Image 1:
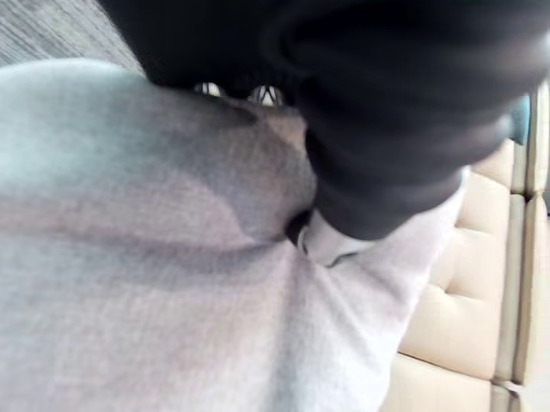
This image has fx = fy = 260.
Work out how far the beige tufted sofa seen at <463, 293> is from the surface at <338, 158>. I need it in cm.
Approximately 90.2 centimetres.

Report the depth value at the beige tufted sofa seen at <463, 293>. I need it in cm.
Its depth is about 75.9 centimetres.

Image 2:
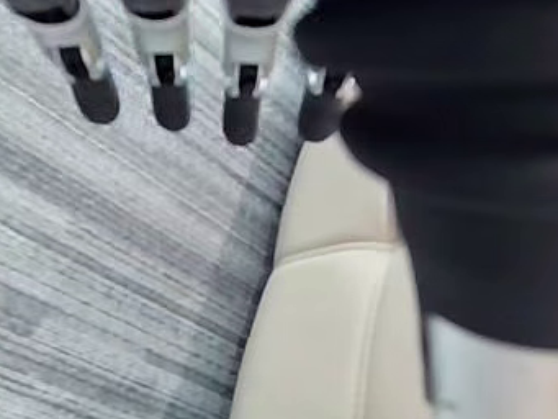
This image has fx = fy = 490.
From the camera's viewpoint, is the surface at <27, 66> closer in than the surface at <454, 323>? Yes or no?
no

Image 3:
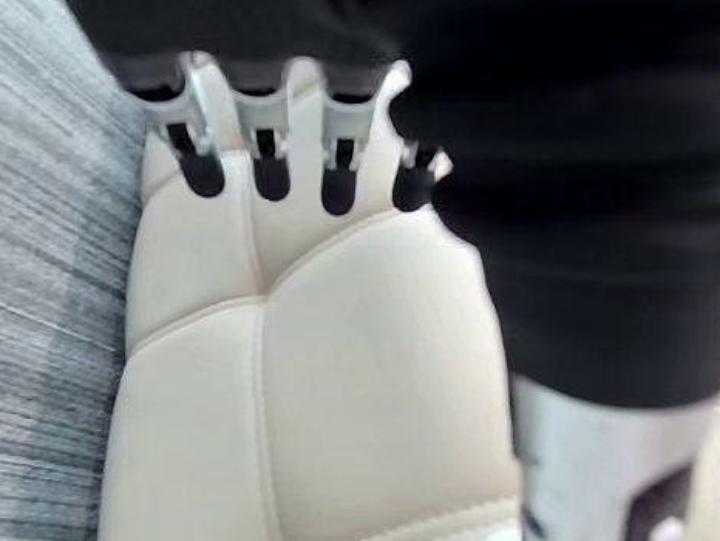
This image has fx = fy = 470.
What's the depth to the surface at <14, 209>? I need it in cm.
Depth: 42.8 centimetres.

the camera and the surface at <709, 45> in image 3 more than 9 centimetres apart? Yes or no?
no

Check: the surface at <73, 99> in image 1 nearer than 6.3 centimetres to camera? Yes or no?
no

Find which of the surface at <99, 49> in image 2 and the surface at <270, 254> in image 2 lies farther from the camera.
The surface at <270, 254> in image 2 lies farther out.

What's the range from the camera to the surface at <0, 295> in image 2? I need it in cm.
Roughly 39.9 centimetres.

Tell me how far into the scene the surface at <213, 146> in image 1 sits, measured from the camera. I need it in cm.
It's roughly 10.1 centimetres from the lens.

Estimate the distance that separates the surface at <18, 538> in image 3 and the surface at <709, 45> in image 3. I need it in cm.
Roughly 44.6 centimetres in a straight line.

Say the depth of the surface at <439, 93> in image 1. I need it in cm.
Looks like 4.2 centimetres.

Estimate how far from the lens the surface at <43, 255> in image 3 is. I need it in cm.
43.6 centimetres from the camera.

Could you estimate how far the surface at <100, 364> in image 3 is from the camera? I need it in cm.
About 44.5 centimetres.

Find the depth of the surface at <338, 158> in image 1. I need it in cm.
Maybe 6.3 centimetres.

